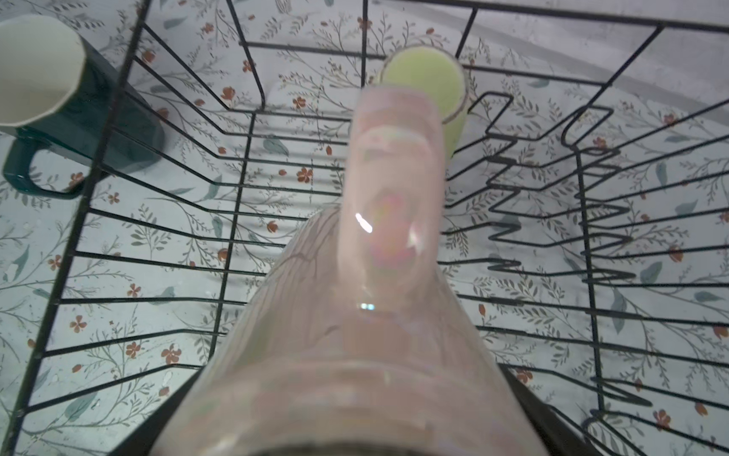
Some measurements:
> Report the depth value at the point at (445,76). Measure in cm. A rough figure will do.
18
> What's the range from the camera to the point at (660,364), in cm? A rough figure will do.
29
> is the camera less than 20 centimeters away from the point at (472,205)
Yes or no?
no
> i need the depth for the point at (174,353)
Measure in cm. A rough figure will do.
26
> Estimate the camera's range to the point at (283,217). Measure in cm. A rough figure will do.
27
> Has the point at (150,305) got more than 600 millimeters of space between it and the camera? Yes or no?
no
